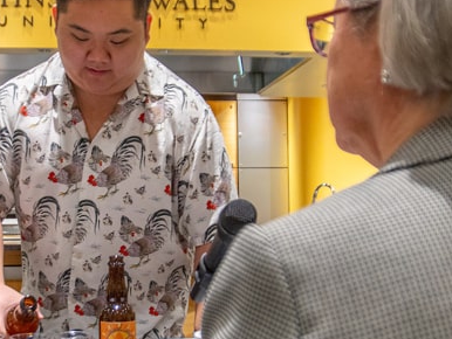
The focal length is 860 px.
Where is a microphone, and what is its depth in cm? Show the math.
Pixel: (221, 242)
Endpoints: (192, 299), (246, 199)
Size in the image = √((246 - 192)² + (299 - 199)²) = 114 px
Physical size ≈ 15.3 cm
Distance from the camera = focal length × physical size / size in the image = 860 × 15.3 / 114 = 115.4 cm
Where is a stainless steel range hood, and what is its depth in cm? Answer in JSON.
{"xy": [11, 64], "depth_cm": 413.3}
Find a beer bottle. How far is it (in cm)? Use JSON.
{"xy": [117, 330], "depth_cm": 144.6}
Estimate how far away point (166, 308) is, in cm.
180.8
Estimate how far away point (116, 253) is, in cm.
176.5
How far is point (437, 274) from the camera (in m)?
0.731
